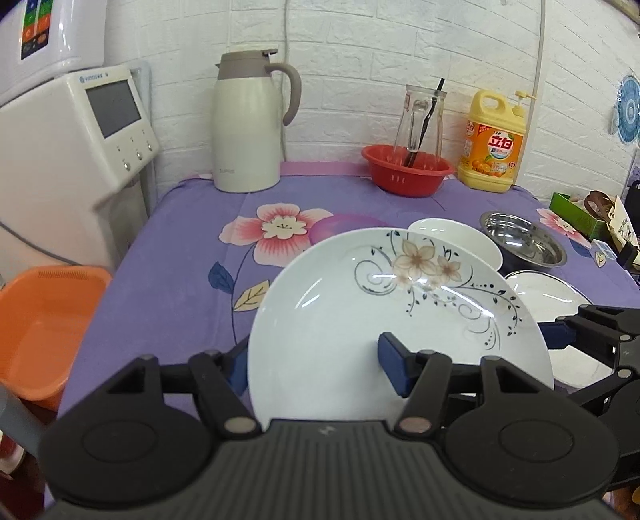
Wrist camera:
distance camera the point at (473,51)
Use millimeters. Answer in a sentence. The point at (473,51) sits about 514 mm away.
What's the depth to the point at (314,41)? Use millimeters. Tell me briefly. Looks like 478 mm.
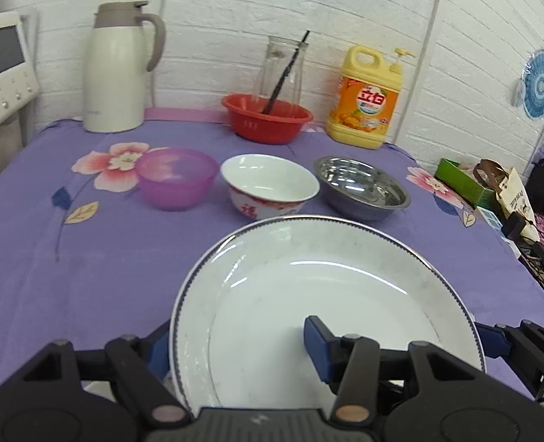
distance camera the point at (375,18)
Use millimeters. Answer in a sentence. The point at (375,18) sits about 633 mm away.
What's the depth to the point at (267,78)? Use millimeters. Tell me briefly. Looks like 545 mm.
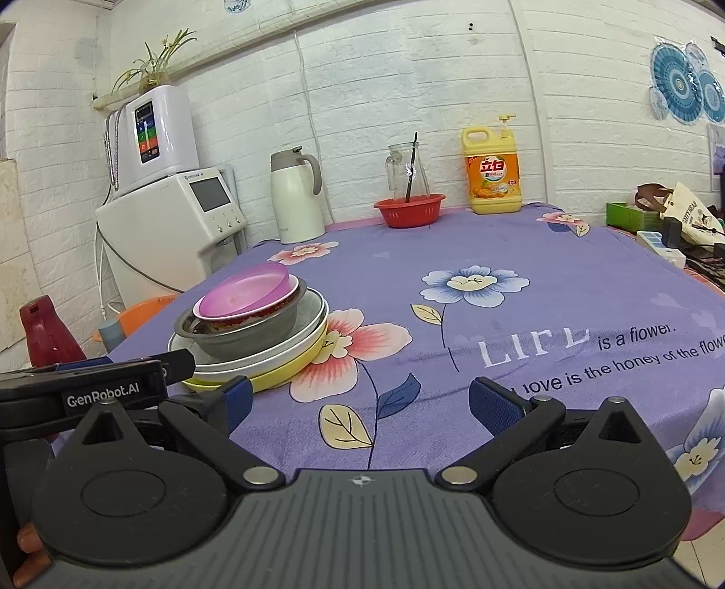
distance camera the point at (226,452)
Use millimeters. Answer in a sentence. The point at (226,452) sits about 63 mm away.
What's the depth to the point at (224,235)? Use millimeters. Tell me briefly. Looks like 882 mm.
